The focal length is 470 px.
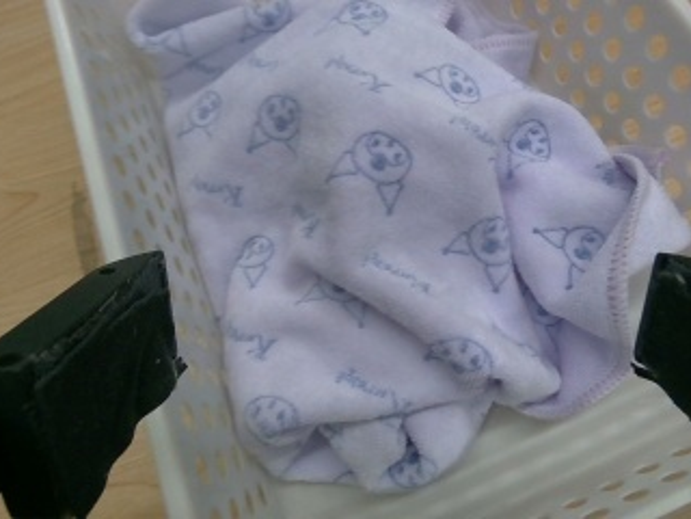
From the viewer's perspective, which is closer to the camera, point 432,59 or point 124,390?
point 124,390

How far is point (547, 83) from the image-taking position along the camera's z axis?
9.26 inches

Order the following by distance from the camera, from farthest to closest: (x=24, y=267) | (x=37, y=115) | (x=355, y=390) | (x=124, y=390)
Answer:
(x=37, y=115) → (x=24, y=267) → (x=355, y=390) → (x=124, y=390)

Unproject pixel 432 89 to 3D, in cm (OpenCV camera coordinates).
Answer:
(3.4, -6.5, 18.0)

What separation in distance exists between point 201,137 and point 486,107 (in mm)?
125

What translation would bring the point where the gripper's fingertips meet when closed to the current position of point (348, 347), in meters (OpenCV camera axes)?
(-0.011, 0.023, 0.052)

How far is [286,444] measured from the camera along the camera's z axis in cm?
16.5

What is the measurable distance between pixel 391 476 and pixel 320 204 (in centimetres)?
10.2

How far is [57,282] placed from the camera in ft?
0.75

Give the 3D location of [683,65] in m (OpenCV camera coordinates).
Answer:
(0.120, -0.069, 0.163)

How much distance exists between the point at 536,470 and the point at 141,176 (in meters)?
0.20

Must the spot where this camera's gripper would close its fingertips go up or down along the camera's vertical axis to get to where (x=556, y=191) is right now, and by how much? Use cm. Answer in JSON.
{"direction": "up", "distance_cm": 3.4}

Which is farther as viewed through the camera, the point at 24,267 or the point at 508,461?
the point at 24,267

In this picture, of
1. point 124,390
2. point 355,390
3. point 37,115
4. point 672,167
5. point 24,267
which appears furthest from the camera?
point 37,115

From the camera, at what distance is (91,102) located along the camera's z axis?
6.43 inches

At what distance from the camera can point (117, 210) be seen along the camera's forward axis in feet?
0.49

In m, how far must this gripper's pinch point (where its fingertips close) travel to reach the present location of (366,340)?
0.06

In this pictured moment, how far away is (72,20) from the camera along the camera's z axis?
176 millimetres

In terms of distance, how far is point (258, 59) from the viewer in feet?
0.67

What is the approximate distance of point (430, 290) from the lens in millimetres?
160

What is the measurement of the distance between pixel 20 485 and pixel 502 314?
0.15 metres

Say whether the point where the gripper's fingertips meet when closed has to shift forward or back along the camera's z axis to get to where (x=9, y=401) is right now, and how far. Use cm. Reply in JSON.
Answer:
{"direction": "back", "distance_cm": 5.8}

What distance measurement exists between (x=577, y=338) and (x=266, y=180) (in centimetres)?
13.8

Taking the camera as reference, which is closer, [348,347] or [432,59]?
[348,347]

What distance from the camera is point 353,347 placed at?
6.51 inches

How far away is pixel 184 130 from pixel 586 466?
228mm

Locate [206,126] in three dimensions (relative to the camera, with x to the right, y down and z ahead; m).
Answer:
(-0.063, -0.060, 0.214)
